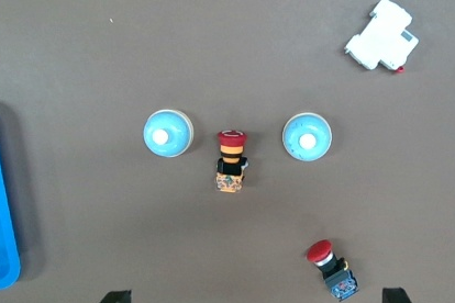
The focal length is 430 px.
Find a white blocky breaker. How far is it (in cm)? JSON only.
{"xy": [386, 42], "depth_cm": 50.7}
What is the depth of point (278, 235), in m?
0.591
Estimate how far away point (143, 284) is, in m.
0.614
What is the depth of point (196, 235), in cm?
59.7
